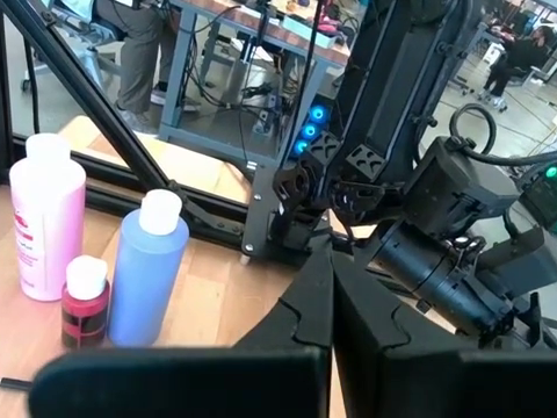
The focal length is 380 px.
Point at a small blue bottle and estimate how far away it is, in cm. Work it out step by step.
Location: (154, 232)
Opposite edges: (116, 263), (176, 273)
Span in pixels = √((176 − 116)² + (273 − 263)²) = 61 px
Actual span ≈ 4.5 cm
Depth = focal length × actual span ÷ span in pixels = 380 × 4.5 ÷ 61 = 28.0 cm
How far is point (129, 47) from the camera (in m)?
1.777
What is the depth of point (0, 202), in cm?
41.4
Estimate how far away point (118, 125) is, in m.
0.392
